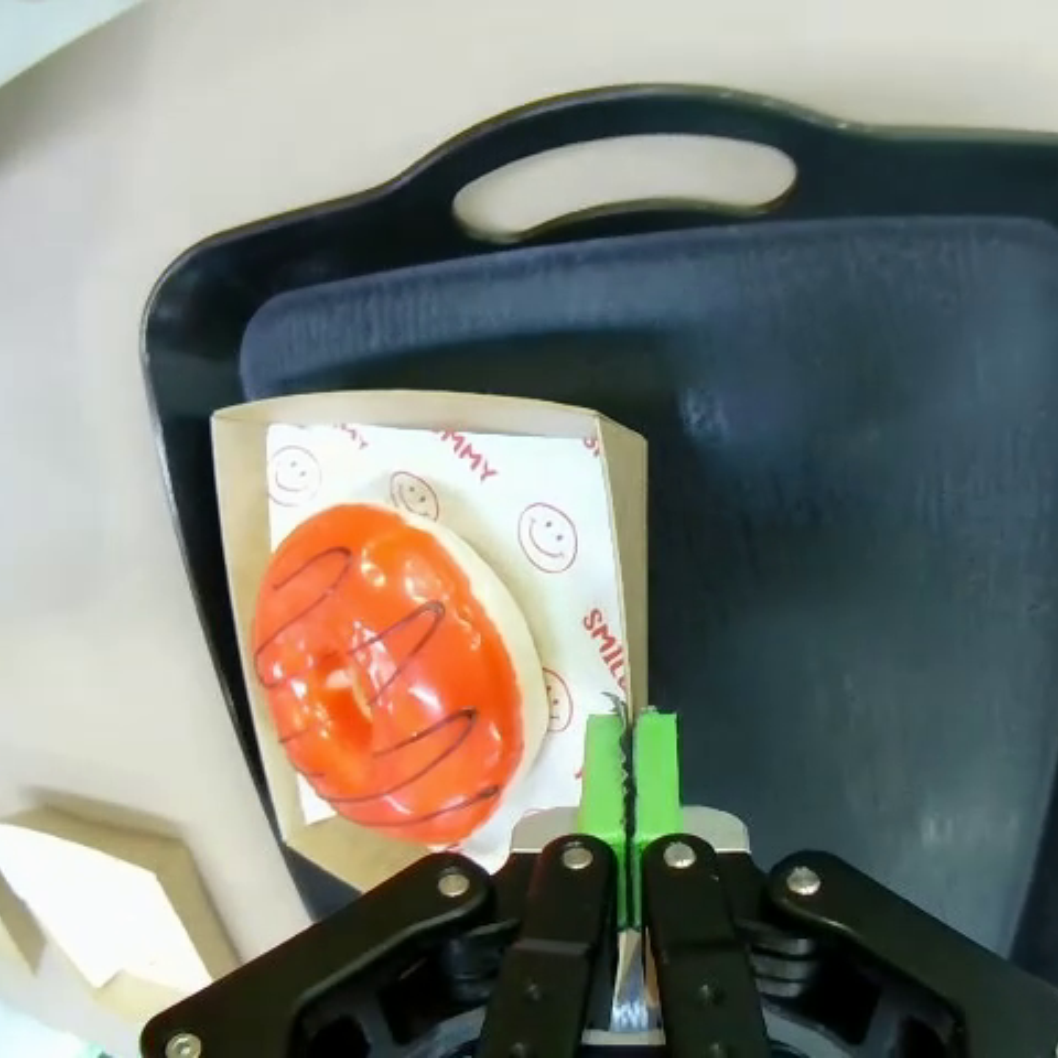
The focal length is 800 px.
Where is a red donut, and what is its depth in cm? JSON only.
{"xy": [382, 673], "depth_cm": 17.5}
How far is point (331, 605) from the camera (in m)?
0.180
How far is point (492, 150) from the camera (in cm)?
16.7
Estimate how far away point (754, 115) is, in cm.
15.7
